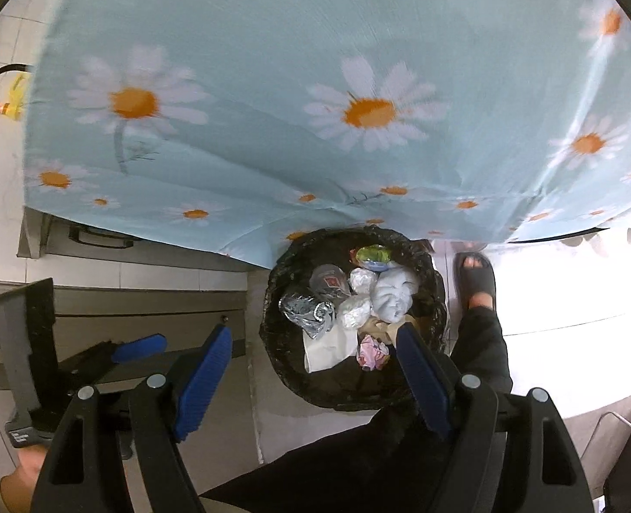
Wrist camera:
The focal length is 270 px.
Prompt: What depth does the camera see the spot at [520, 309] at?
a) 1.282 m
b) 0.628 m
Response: b) 0.628 m

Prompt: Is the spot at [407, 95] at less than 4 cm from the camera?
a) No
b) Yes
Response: a) No

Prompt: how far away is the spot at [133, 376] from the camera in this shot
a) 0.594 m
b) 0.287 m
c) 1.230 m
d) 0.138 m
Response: a) 0.594 m

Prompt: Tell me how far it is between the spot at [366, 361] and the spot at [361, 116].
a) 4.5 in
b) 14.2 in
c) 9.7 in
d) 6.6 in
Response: b) 14.2 in

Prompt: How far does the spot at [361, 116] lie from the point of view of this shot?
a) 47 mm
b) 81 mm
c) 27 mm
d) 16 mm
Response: b) 81 mm

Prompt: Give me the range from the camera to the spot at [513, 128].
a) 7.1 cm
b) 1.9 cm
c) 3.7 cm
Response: a) 7.1 cm

